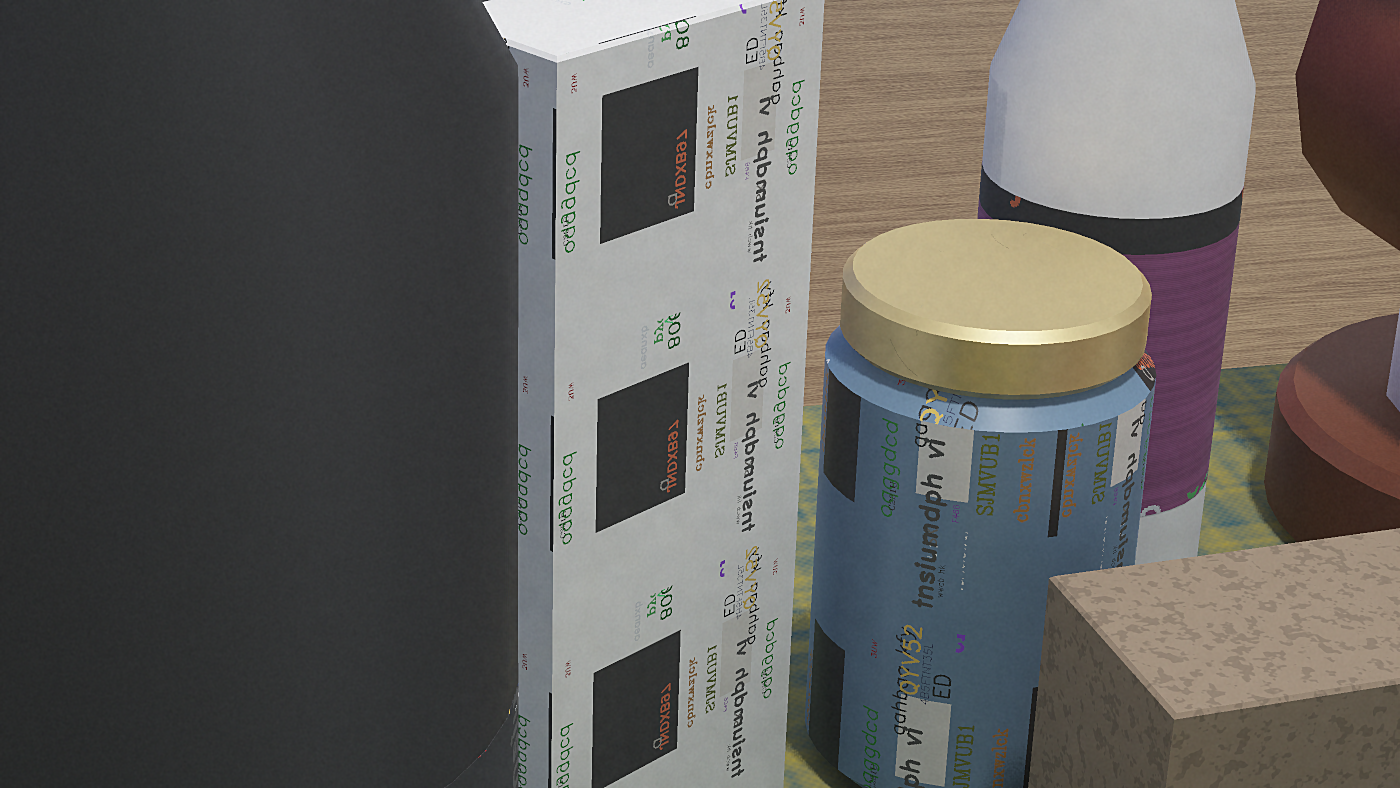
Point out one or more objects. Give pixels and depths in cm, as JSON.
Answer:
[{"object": "jar", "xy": [966, 488], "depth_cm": 53.8}]

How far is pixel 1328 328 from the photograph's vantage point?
287.6 centimetres

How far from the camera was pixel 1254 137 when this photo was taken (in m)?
3.42

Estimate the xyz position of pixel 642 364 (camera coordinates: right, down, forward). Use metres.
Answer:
(-0.011, -0.005, 0.491)

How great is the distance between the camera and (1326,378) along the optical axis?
0.71 metres

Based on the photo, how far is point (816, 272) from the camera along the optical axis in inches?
117.07

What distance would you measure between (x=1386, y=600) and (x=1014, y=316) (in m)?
0.09

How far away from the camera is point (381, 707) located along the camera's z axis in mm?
295

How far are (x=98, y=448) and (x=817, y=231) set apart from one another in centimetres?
283.1

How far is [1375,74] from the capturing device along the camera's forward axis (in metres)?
0.66

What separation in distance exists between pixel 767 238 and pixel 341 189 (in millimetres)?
244

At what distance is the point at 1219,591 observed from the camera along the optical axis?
0.53 m

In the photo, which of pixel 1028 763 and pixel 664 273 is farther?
pixel 1028 763

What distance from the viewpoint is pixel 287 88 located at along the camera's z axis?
26.4 cm

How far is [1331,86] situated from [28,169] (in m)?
0.48

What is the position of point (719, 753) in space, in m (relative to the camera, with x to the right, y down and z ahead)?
(0.004, 0.074, 0.548)

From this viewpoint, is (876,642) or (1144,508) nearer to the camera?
(876,642)

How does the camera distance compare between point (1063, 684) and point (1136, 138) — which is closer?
point (1063, 684)
